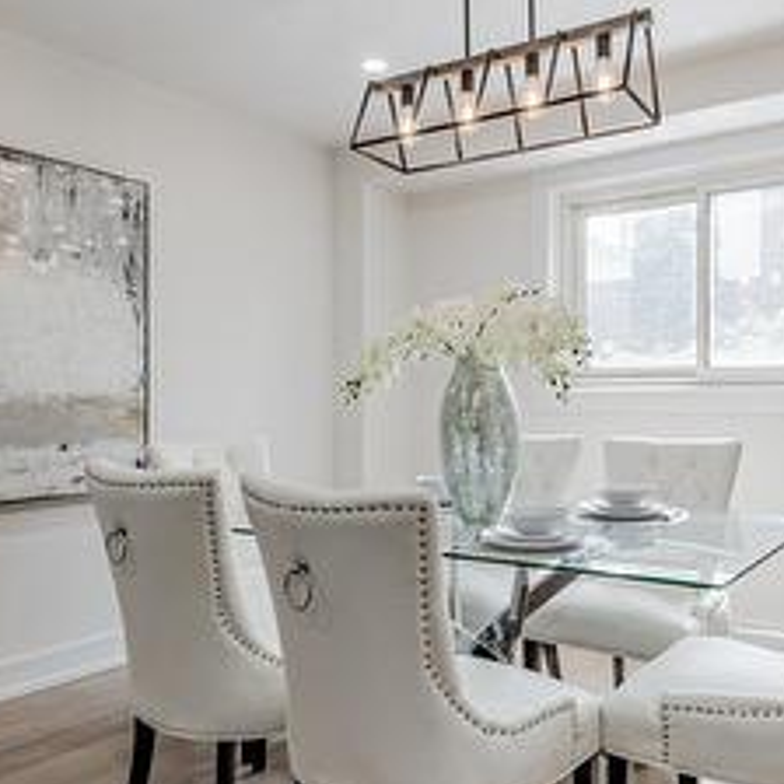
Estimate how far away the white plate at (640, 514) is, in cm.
244.7
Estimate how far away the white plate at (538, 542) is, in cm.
206.9
